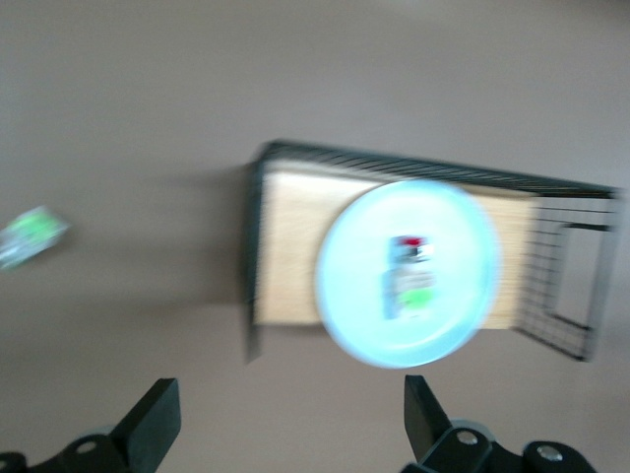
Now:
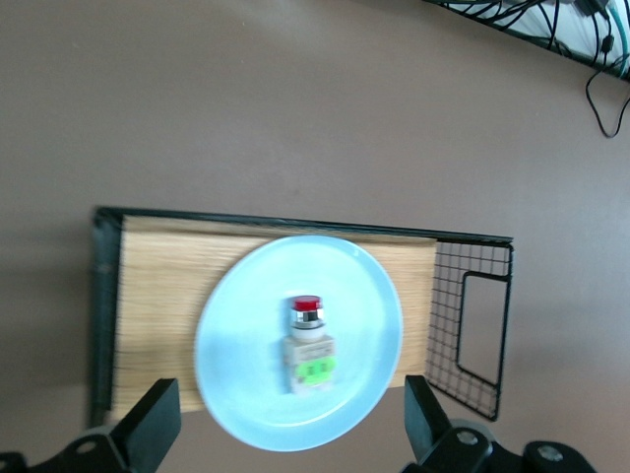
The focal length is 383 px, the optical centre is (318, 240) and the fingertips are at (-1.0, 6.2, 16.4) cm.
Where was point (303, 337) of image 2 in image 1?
[407, 269]
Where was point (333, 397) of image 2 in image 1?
[429, 327]
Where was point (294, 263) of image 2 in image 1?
[404, 206]
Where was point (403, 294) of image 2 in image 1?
[499, 243]
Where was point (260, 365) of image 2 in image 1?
[368, 291]
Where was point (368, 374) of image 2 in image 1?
[463, 312]
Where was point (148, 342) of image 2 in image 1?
[280, 263]
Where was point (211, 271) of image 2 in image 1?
[332, 207]
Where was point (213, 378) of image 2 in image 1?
[329, 298]
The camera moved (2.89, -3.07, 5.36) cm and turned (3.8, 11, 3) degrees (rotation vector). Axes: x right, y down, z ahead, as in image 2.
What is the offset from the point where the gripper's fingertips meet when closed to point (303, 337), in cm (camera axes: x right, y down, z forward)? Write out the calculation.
Match in image 1: (407, 269)
Lens distortion: small
Corrected for the turn = (407, 269) rotated by (-3.8, -11, -3) degrees = (334, 291)
Parallax in y = 291 - 337 = -46 px
Pixels from centre = 291 - 240 = 51 px
Depth = (focal length · move down - pixels from centre · move ahead) / parallax = (383 · (-3.07) - 51 · 5.36) / (-46) = (-1175.81 - 273.36) / (-46) = -1449.17 / (-46) = 31.5 cm
Right of the camera = (x - centre x) · depth / focal length = (303 - 318) · 31.5 / 383 = -1.2 cm
Down from the camera = (y - centre y) · depth / focal length = (337 - 240) · 31.5 / 383 = 8.0 cm
From the fingertips = (right, down, depth) - fingertips = (-1.2, 8.0, 31.5) - (-1.0, 6.2, 16.4) = (-0.2, 1.8, 15.1) cm
Between the fingers? no
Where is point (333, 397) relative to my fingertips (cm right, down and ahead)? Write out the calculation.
Match in image 1: (429, 327)
Lens distortion: small
Corrected for the turn = (429, 327) rotated by (-3.8, -11, -3) degrees = (359, 346)
Parallax in y = 346 - 397 = -51 px
Pixels from centre = 346 - 240 = 106 px
Depth = (focal length · move down - pixels from centre · move ahead) / parallax = (383 · (-3.07) - 106 · 5.36) / (-51) = (-1175.81 - 568.16) / (-51) = -1743.97 / (-51) = 34.2 cm
Right of the camera = (x - centre x) · depth / focal length = (333 - 318) · 34.2 / 383 = 1.3 cm
Down from the camera = (y - centre y) · depth / focal length = (397 - 240) · 34.2 / 383 = 14.0 cm
From the fingertips = (right, down, depth) - fingertips = (1.3, 14.0, 34.2) - (-1.0, 6.2, 16.4) = (2.3, 7.8, 17.8) cm
Between the fingers? no
